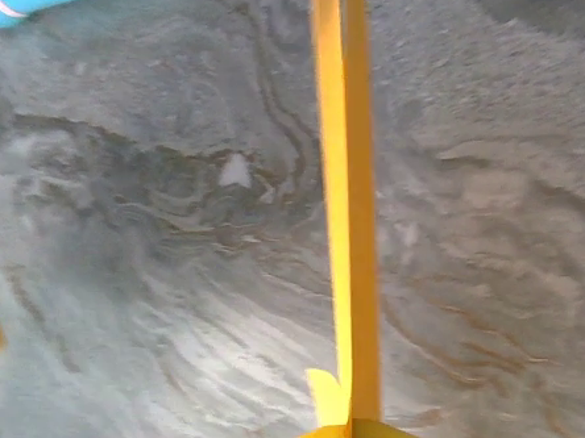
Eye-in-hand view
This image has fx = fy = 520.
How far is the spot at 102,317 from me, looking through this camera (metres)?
Around 0.317 metres

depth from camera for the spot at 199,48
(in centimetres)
Around 30.4 centimetres

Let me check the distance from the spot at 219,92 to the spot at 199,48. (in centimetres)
Around 3.6 centimetres

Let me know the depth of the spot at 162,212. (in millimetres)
Around 299 millimetres

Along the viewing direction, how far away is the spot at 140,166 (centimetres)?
Around 31.9 centimetres

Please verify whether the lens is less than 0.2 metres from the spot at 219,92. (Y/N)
N

